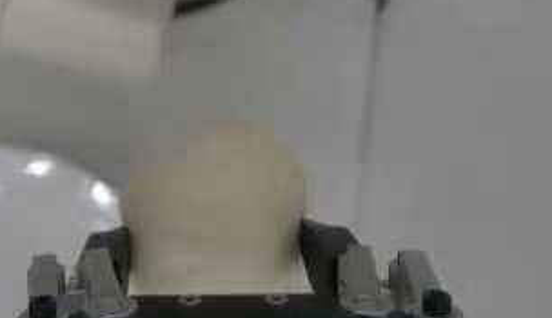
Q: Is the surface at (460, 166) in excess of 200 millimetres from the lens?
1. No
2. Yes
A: 2
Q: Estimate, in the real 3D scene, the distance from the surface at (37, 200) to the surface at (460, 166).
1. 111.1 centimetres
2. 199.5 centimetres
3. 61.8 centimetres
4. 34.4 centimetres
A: 4
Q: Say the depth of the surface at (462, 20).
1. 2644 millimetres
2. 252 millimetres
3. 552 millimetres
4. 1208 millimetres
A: 3
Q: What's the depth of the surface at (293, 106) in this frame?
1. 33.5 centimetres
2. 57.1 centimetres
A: 2
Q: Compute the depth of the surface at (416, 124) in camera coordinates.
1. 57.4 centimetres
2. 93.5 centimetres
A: 1
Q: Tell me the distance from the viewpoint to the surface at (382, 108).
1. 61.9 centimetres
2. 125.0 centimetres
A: 1
